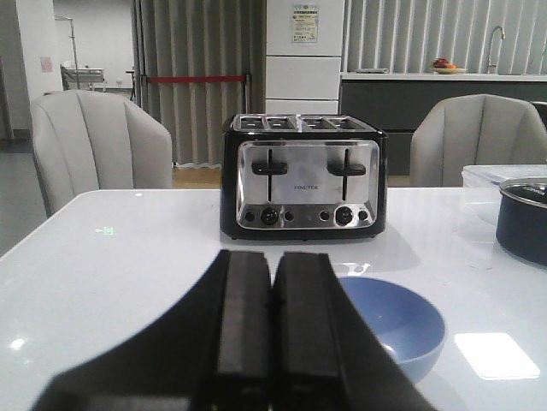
1. Depth comparison between the surface at (131, 313) and the surface at (280, 226): which is farther?
The surface at (280, 226)
2. Depth comparison between the surface at (332, 126) and the surface at (261, 306): which is farther?
The surface at (332, 126)
3. Depth comparison between the surface at (105, 125) and the surface at (346, 383): which is farther?
The surface at (105, 125)
4. In three-dimensional space, how far apart are the surface at (105, 125) and the surface at (261, 306)? [m]
1.59 m
5. Where along the depth axis is the surface at (321, 42), counting from the camera? [m]
3.19 m
